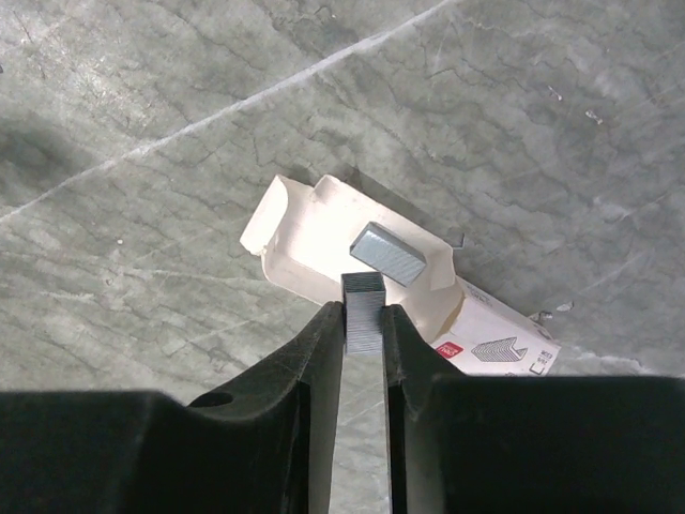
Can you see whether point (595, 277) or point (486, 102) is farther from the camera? Of point (595, 277) and point (486, 102), the one farther from the camera is point (595, 277).
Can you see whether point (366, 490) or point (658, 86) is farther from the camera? Of point (366, 490) and point (658, 86), the one farther from the camera is point (366, 490).
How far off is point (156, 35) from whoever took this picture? Relative to the camera, point (156, 35) sits at a depth of 14.1 cm.
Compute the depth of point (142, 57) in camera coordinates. From the lens, point (142, 57) is about 14.4 cm away.
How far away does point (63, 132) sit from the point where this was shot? Point (63, 132) has a depth from the camera of 15.5 cm.
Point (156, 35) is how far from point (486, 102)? In the real scene, point (486, 102) and point (156, 35) are separated by 10.3 cm, point to point.
